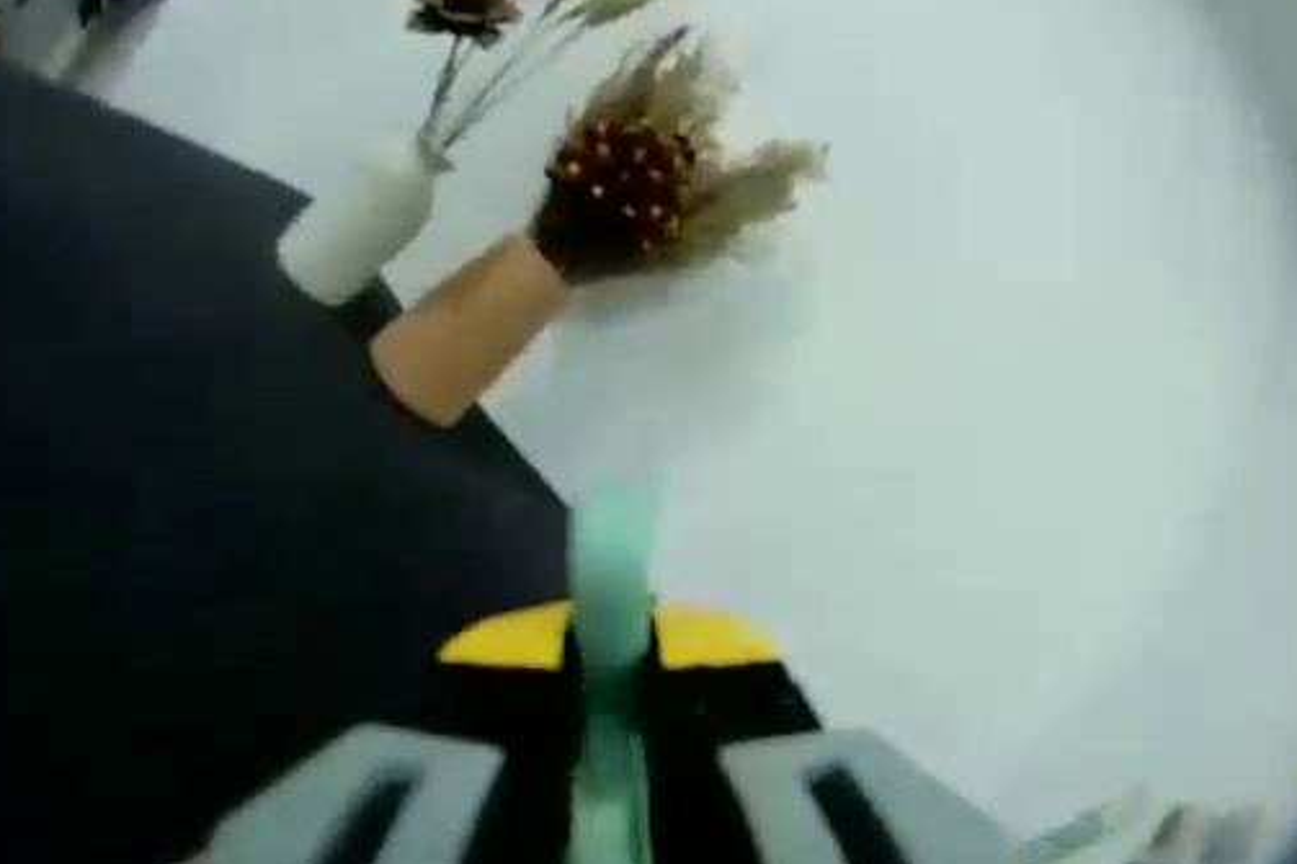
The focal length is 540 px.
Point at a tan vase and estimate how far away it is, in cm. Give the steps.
Location: (465, 333)
Opposite edges: (436, 286), (505, 370)
Span in pixels = √((505 - 436)² + (370 - 286)²) = 109 px
Real span ≈ 7.6 cm
Distance = focal length × real span / span in pixels = 540 × 7.6 / 109 = 37.7 cm
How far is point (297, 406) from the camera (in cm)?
24.8
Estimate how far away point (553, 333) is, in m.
0.503
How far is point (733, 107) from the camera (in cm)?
48.8
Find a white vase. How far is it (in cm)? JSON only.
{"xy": [357, 220], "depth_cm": 33.8}
